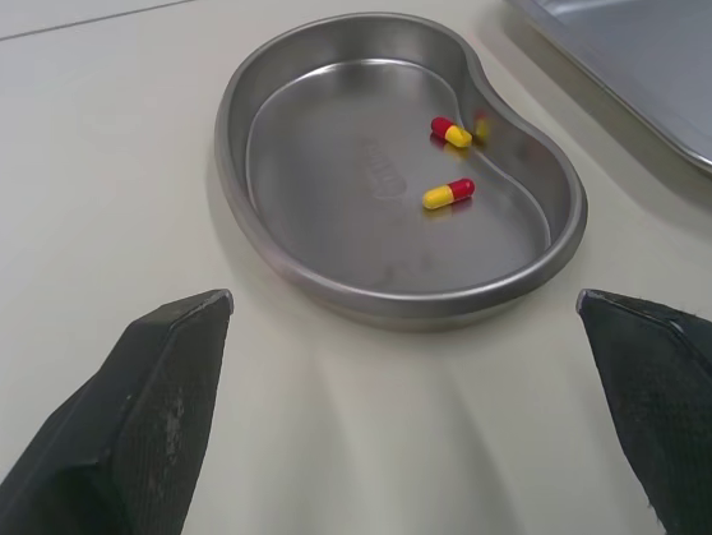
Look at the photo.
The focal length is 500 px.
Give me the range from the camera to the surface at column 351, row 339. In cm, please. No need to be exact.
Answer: roughly 16 cm
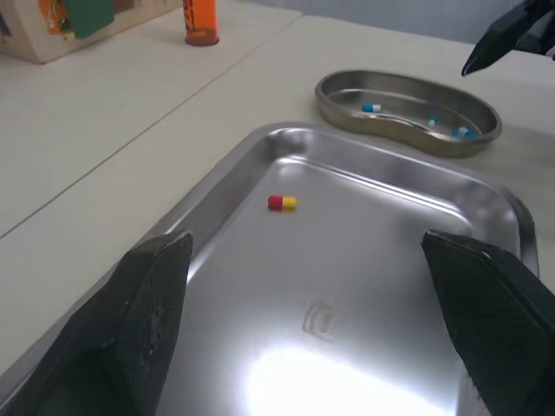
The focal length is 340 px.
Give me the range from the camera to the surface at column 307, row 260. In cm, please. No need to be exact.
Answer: roughly 22 cm
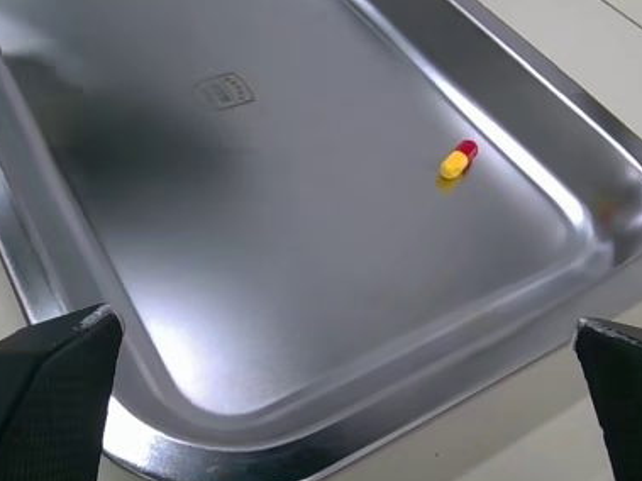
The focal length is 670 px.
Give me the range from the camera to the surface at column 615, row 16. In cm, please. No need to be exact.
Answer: roughly 33 cm
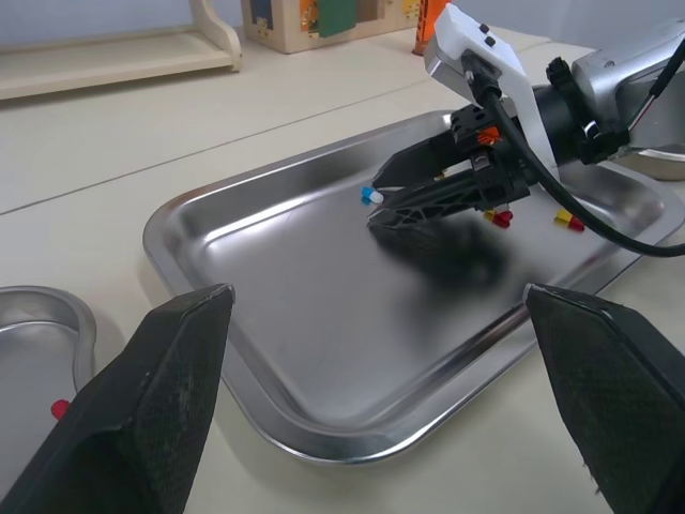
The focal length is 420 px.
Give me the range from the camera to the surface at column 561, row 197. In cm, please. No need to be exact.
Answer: roughly 20 cm
